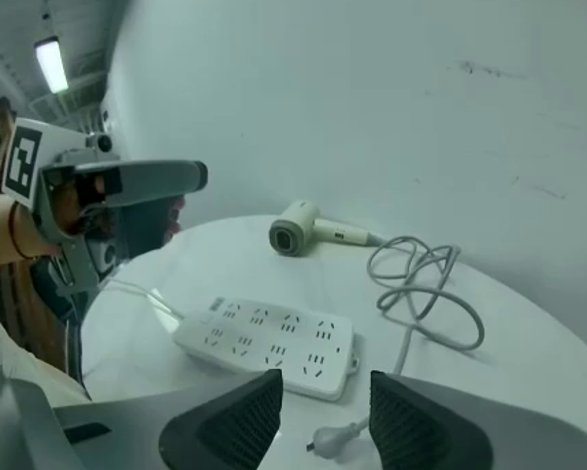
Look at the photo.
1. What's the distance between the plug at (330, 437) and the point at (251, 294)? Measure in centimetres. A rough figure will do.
23 cm.
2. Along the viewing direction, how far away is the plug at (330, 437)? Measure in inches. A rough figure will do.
5 in.
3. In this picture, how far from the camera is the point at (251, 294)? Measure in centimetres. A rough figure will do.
32 cm.
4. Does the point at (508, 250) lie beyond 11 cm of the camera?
Yes.
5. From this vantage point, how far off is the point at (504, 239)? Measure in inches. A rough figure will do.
9 in.
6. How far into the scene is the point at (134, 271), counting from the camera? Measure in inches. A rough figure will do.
18 in.
